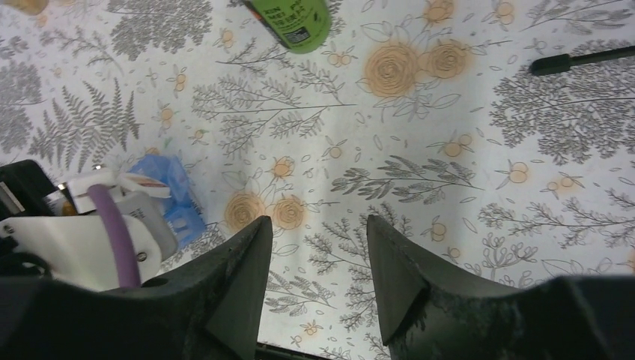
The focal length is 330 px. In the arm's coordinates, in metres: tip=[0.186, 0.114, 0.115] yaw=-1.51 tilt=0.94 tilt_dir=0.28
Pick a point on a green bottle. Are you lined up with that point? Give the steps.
Green bottle: pixel (296, 19)
Spot straight below the gripper: (361, 211)
Error right in the image ≈ -0.035 m
Error up in the image ≈ 0.135 m
Image right, in the arm's axes = (cos(yaw), sin(yaw)) = (cos(-1.51), sin(-1.51)) = (0.061, -0.998)
Image up, in the arm's axes = (-sin(yaw), cos(yaw)) = (0.998, 0.061)
Move = error right × image right + error up × image up = -0.035 × (0.061, -0.998) + 0.135 × (0.998, 0.061) = (0.133, 0.043) m
Target = tip + move = (0.186, 0.114) + (0.133, 0.043) = (0.319, 0.157) m
Distance to move = √(0.133² + 0.043²) = 0.140 m
Lined up (within 0.02 m)? 0.140 ≥ 0.02, so no
